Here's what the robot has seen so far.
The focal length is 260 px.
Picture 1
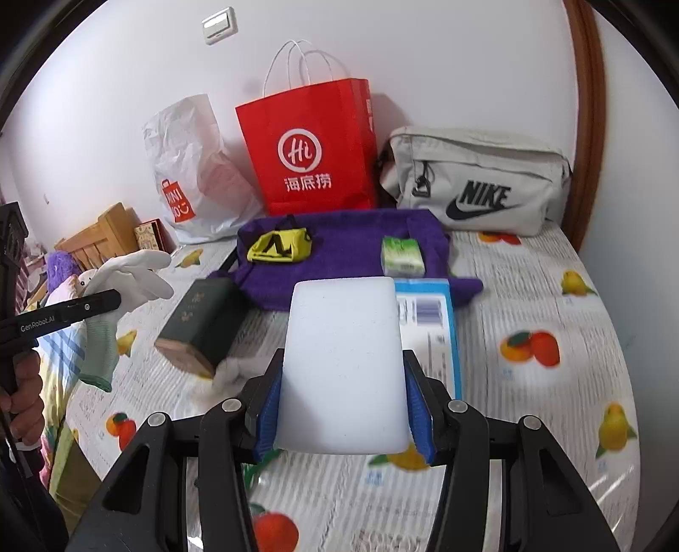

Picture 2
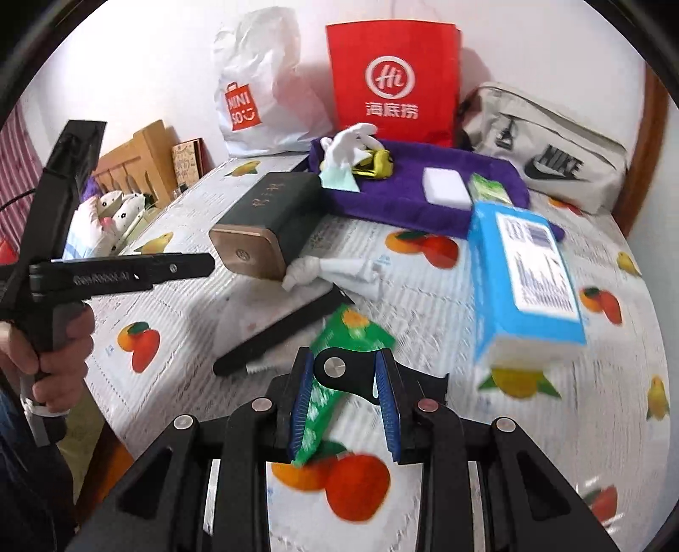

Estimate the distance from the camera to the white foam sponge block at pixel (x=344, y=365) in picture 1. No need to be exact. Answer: approximately 10 centimetres
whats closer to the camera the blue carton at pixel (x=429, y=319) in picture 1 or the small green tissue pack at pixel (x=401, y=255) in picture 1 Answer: the blue carton
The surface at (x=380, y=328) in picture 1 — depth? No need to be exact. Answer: approximately 11 centimetres
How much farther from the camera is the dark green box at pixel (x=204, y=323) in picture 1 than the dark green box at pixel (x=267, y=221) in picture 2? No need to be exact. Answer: 4 centimetres
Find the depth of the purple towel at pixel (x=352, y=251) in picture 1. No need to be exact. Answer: approximately 42 centimetres
